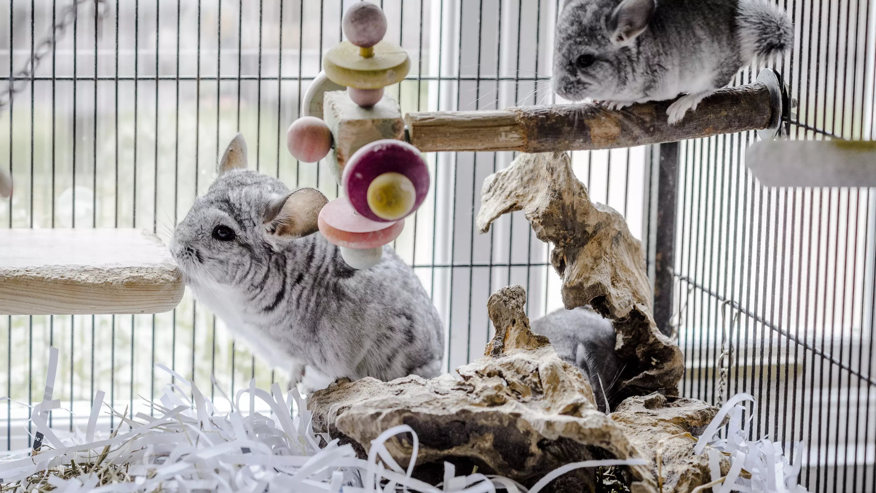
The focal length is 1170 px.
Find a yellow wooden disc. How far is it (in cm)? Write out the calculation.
Position in the image: (366, 68)
Edge pixels: (322, 66), (410, 65)
Size in the image = √((410 − 322)² + (66 − 65)²) = 88 px
Physical size ≈ 4.7 cm
Depth = focal length × physical size ÷ size in the image = 1170 × 4.7 ÷ 88 = 62.5 cm
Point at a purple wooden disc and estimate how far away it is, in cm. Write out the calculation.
Position in the image: (380, 165)
Edge pixels: (342, 184), (425, 161)
Size in the image = √((425 − 342)² + (184 − 161)²) = 86 px
Physical size ≈ 4.4 cm
Depth = focal length × physical size ÷ size in the image = 1170 × 4.4 ÷ 86 = 59.9 cm
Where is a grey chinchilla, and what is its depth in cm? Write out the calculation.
Position in the image: (301, 284)
Edge pixels: (191, 208), (435, 374)
Size in the image = √((435 − 191)² + (374 − 208)²) = 295 px
Physical size ≈ 23.3 cm
Depth = focal length × physical size ÷ size in the image = 1170 × 23.3 ÷ 295 = 92.4 cm
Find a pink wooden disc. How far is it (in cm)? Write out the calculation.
Position in the image: (350, 220)
Edge pixels: (319, 217), (397, 237)
Size in the image = √((397 − 319)² + (237 − 217)²) = 81 px
Physical size ≈ 4.4 cm
Depth = focal length × physical size ÷ size in the image = 1170 × 4.4 ÷ 81 = 63.6 cm
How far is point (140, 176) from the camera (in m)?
1.250
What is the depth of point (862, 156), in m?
0.440
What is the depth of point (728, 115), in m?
0.801
